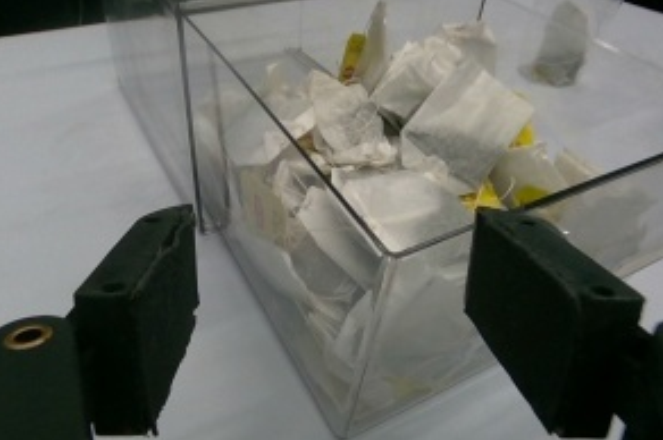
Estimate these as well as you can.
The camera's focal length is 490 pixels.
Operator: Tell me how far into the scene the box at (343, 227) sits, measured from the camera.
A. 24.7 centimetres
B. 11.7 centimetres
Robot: B.
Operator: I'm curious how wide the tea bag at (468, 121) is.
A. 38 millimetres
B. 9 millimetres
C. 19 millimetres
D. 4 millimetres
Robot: A.
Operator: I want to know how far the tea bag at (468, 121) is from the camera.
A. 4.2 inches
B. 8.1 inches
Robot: B.
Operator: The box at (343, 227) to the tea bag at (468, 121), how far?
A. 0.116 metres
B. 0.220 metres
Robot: A.
